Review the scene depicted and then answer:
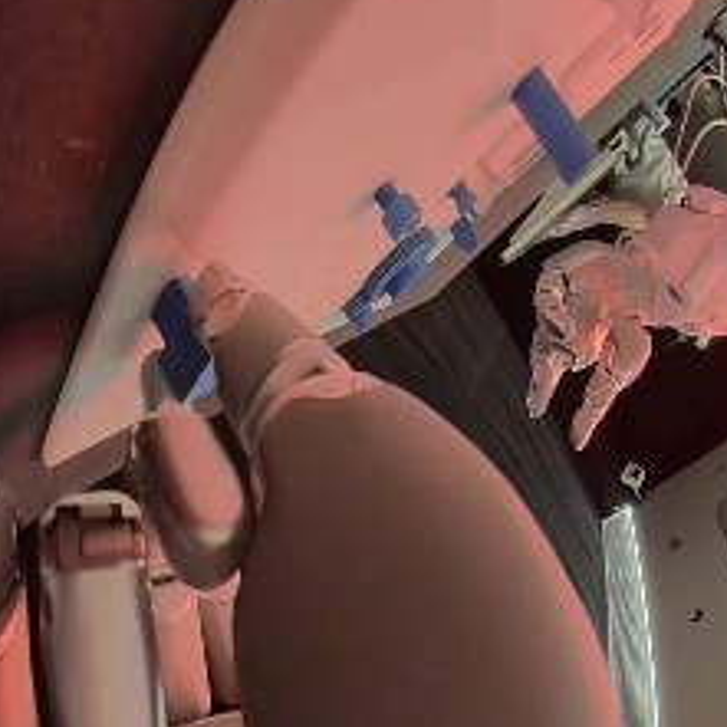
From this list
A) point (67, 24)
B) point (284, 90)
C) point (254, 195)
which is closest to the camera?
point (67, 24)

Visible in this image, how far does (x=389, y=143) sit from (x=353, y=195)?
2.0 centimetres

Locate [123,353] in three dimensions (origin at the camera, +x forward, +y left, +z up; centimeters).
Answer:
(13.3, 7.9, 0.5)

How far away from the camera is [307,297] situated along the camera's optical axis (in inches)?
9.11

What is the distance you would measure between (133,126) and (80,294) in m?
0.045

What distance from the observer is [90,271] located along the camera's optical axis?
0.331ft

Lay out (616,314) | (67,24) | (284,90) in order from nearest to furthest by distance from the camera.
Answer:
1. (67,24)
2. (284,90)
3. (616,314)

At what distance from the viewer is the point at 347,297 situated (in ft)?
1.000

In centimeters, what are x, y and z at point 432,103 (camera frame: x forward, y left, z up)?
(12.2, -2.1, 6.0)

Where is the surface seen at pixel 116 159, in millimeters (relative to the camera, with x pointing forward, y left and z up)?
(82, 51, 37)

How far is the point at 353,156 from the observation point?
117 millimetres

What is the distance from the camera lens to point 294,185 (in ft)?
0.351

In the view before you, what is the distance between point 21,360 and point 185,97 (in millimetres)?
76

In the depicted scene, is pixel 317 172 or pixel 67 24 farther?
pixel 317 172

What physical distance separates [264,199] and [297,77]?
0.100 feet

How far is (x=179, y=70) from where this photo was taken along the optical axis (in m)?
0.078

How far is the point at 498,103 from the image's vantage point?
6.30 inches

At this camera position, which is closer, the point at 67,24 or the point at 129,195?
the point at 67,24

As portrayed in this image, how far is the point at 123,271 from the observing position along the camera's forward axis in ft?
0.328

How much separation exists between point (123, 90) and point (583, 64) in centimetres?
25.8

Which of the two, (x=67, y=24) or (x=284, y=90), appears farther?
(x=284, y=90)

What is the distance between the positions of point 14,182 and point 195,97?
0.124 feet

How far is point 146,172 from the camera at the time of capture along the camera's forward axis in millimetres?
92
